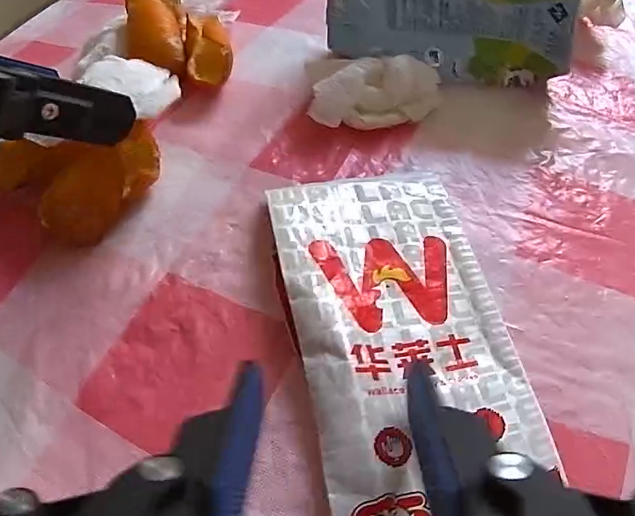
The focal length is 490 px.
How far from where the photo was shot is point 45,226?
0.180 meters

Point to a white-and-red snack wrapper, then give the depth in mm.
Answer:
[400,328], 144 mm

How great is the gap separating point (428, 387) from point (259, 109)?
15.8 cm

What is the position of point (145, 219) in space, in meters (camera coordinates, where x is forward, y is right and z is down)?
(0.181, -0.066, -0.015)

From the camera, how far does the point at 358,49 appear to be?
0.710ft

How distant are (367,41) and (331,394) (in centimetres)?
16.3

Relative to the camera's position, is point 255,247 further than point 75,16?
No

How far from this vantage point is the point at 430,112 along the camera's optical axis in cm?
21.5

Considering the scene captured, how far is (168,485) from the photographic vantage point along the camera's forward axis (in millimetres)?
73

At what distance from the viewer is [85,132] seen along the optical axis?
0.143 meters

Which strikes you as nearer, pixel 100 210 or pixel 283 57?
pixel 100 210

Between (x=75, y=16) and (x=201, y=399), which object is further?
(x=75, y=16)

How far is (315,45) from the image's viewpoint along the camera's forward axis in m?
0.255

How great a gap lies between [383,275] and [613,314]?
0.084 m

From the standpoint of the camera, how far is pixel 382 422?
0.124m

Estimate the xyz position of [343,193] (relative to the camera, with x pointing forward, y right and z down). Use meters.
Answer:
(0.176, 0.009, -0.023)

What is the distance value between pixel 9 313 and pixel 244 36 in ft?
0.649

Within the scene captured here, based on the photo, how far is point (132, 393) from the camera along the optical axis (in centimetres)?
13.8
